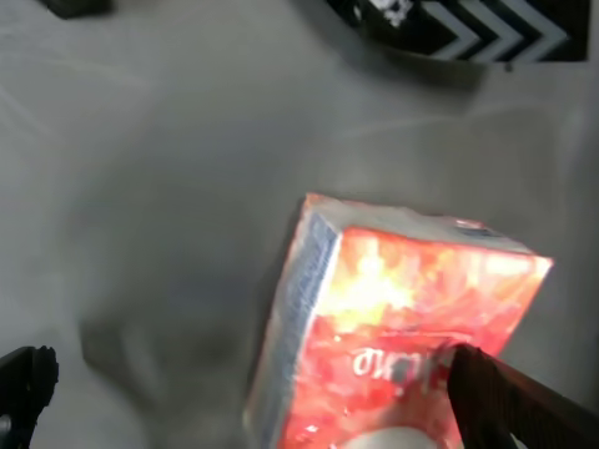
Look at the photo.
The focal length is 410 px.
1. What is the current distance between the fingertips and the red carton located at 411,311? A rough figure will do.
Approximately 4 centimetres
